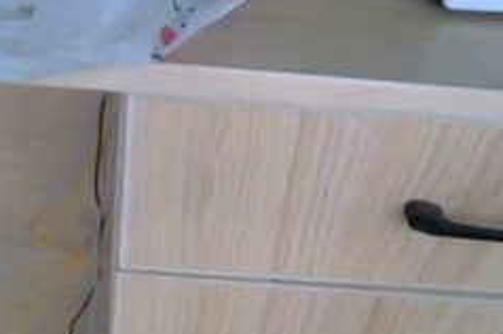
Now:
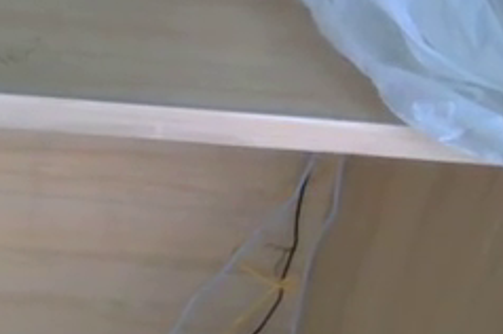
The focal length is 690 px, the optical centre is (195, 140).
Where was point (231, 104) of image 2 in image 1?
out of view
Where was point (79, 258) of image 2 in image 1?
out of view
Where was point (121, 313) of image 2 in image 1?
out of view
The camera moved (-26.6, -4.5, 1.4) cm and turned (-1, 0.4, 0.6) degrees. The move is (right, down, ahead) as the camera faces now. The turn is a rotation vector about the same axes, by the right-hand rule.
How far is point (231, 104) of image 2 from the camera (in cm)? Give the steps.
Same point in image 1: out of view, so can't triangulate
Estimated depth ≈ 29.6 cm
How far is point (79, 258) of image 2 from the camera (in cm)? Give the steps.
Same point in image 1: out of view, so can't triangulate
Estimated depth ≈ 95.2 cm
